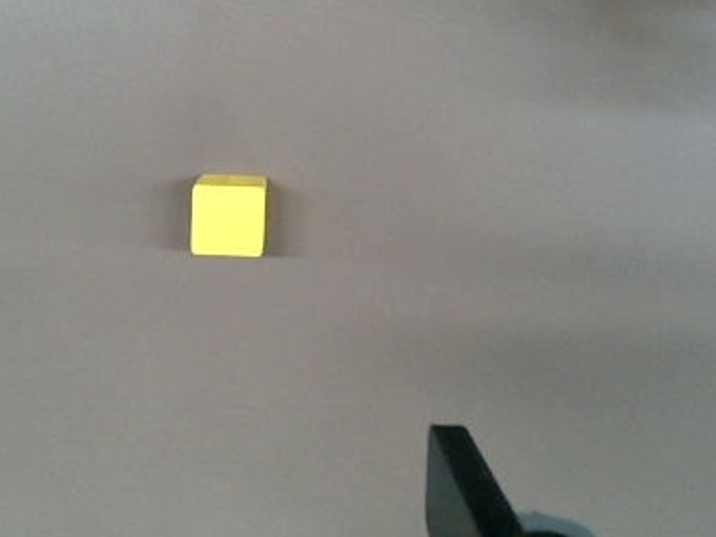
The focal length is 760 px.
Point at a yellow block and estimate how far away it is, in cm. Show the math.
Location: (228, 202)
Edge pixels: (193, 215), (265, 215)
Size in the image = 265 − 193 = 72 px
True size ≈ 4.9 cm
Depth = focal length × true size ÷ size in the image = 760 × 4.9 ÷ 72 = 51.7 cm
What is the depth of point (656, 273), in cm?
56.7
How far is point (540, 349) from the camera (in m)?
0.579
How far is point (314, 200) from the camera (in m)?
0.569
